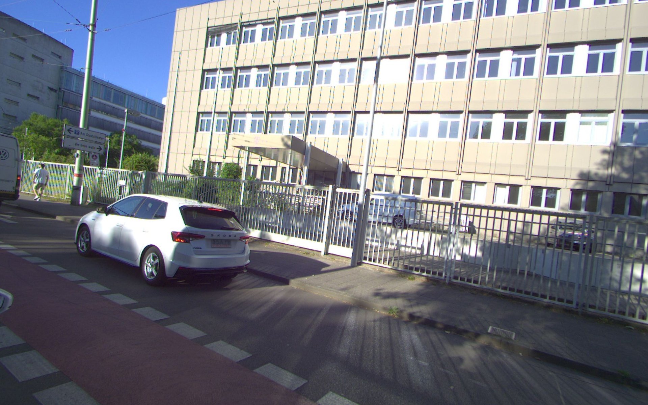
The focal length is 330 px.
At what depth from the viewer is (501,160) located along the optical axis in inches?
982

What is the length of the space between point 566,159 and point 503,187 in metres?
4.27

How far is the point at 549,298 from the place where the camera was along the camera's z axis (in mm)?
6848

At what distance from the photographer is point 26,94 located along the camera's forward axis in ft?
191

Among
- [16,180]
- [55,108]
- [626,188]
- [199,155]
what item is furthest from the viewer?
[55,108]

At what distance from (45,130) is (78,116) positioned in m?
12.0

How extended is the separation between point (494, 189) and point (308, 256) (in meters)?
20.6

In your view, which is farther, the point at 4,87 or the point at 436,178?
the point at 4,87

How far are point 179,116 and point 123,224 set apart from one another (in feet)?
121

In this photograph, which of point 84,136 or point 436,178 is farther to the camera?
point 436,178

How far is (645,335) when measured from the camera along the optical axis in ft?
19.0

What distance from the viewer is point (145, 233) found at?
18.1ft

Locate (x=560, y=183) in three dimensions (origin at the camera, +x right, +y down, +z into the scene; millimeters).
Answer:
(16397, -1874, 23282)

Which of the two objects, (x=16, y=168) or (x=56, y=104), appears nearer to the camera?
(x=16, y=168)

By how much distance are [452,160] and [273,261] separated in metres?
21.6

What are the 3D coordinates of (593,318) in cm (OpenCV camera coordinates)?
(516, 198, 640)

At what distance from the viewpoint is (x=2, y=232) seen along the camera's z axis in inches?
326

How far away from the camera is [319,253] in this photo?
10103 millimetres

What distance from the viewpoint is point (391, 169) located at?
28.2 meters

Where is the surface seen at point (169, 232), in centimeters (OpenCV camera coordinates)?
(-246, 31, 526)

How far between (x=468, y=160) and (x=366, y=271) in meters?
20.8

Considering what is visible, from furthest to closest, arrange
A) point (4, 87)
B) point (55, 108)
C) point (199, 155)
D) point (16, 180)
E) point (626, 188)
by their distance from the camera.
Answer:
1. point (55, 108)
2. point (4, 87)
3. point (199, 155)
4. point (626, 188)
5. point (16, 180)

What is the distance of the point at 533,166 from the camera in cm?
2401
